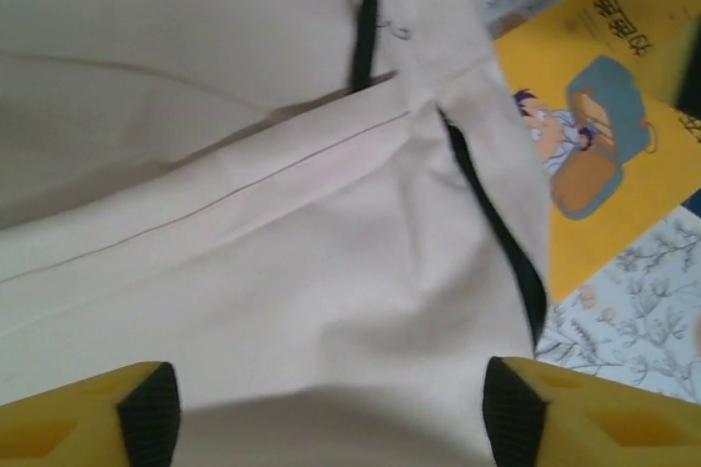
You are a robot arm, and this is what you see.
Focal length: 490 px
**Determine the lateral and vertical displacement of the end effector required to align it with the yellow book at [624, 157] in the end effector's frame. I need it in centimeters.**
Move the gripper 17.9 cm to the right and 3.0 cm down.

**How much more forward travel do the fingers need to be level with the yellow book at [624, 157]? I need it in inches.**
8.0 in ahead.

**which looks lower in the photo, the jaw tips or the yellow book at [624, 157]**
The jaw tips are lower in the photo.

